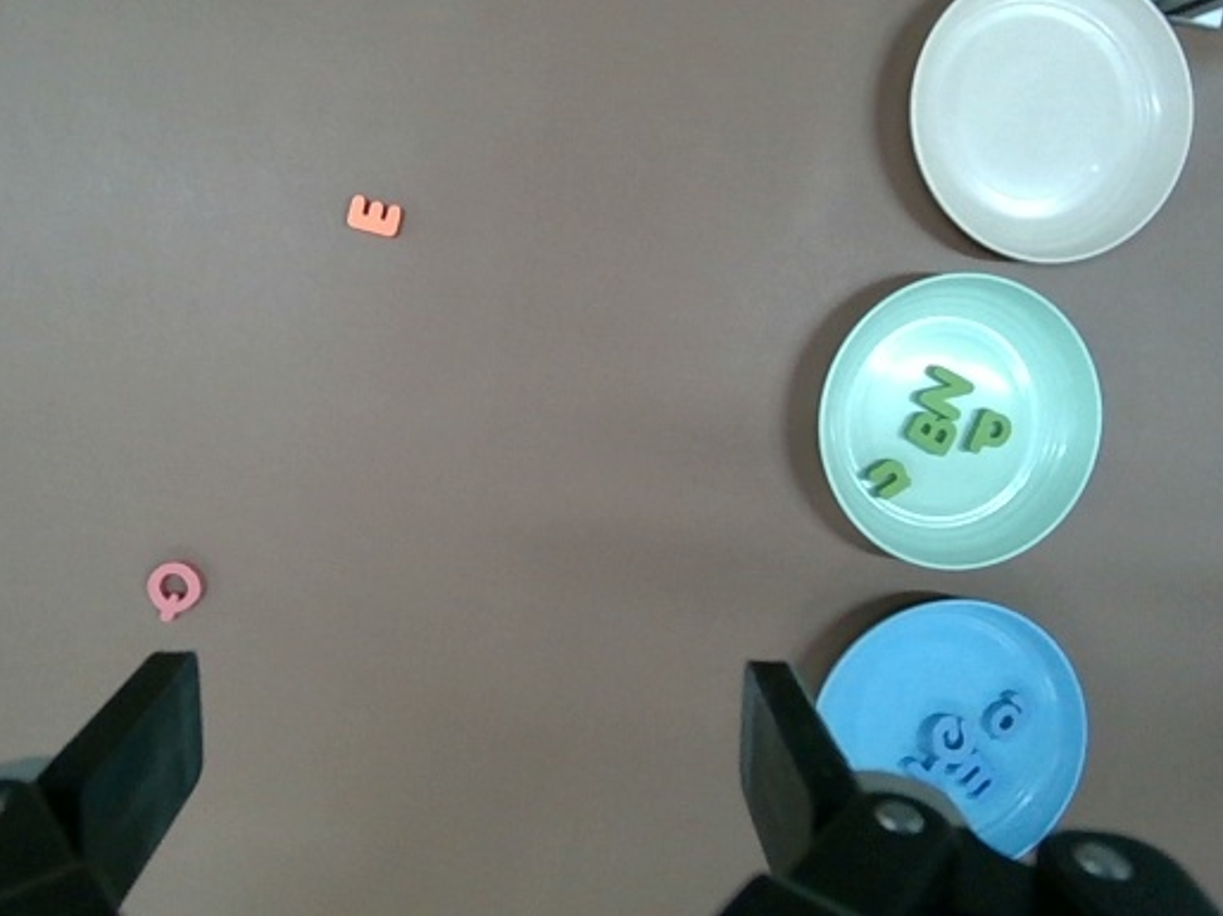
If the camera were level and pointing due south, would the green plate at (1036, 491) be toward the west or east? west
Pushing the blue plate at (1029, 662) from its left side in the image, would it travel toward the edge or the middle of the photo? the edge
